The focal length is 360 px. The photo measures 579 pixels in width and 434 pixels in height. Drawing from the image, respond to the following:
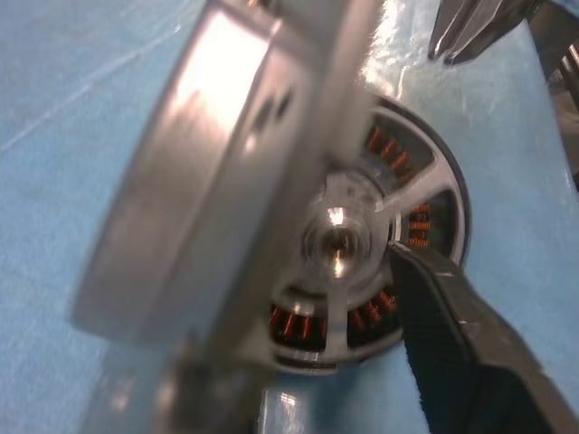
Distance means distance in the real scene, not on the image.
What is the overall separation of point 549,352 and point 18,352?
21.9cm

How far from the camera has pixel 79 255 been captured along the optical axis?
14.4 centimetres

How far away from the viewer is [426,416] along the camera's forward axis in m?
0.078

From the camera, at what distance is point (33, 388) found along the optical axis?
4.61 inches

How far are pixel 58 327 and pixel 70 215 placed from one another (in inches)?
1.96

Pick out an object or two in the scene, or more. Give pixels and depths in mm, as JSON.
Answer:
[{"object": "silver spoked rotor", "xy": [335, 240], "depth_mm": 106}]

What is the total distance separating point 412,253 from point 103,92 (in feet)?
0.646

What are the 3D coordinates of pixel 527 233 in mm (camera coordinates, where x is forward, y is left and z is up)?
(204, -138, -8)

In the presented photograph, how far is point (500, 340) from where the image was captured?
64 mm

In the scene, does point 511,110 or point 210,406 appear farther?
point 511,110

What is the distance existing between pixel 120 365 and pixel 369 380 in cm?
9.2

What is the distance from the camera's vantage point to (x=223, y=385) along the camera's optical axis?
76mm

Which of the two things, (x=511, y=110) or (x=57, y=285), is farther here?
(x=511, y=110)

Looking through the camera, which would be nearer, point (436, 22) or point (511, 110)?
point (436, 22)

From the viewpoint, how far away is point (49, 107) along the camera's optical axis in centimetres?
18.8

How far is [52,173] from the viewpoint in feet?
0.537

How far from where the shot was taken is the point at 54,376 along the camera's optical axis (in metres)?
0.120

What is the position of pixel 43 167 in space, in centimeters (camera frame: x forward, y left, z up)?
(16.5, 11.6, 2.5)
